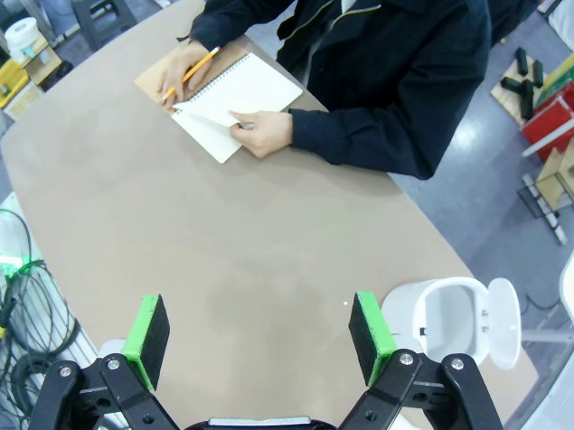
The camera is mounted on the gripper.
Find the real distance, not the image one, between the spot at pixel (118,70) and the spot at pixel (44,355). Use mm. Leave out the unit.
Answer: 664
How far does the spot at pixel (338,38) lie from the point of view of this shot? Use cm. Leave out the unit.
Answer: 50.5
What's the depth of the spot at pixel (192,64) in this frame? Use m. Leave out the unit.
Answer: 0.562
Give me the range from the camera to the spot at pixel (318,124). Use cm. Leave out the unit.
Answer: 52.1
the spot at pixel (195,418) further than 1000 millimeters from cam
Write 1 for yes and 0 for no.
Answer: 0
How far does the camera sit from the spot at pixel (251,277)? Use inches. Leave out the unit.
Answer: 20.3
